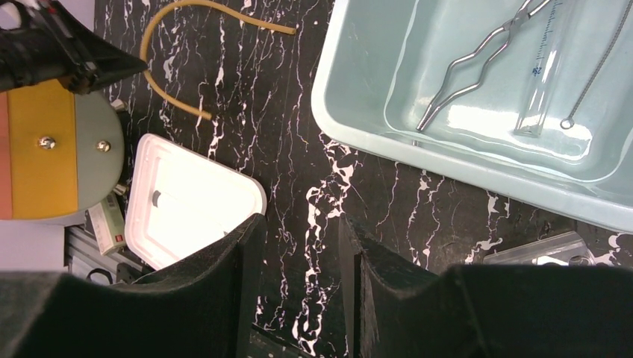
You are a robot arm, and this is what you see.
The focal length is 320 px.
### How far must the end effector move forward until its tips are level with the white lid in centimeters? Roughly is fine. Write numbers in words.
twenty-three centimetres

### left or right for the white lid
left

